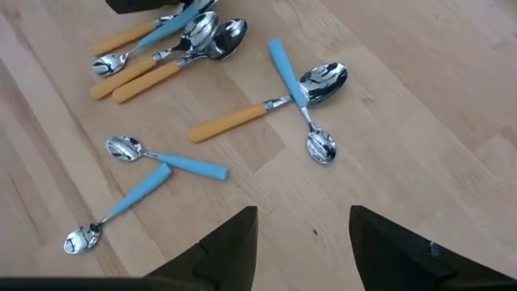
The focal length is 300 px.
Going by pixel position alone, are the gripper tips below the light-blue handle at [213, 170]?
Yes.
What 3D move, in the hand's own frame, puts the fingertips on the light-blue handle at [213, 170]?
Left: 79 mm, down: 64 mm and forward: 209 mm.
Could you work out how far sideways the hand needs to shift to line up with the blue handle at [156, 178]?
Left: 147 mm.
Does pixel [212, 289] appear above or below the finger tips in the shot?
Below.
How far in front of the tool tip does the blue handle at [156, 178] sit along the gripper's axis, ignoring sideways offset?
About 215 mm.
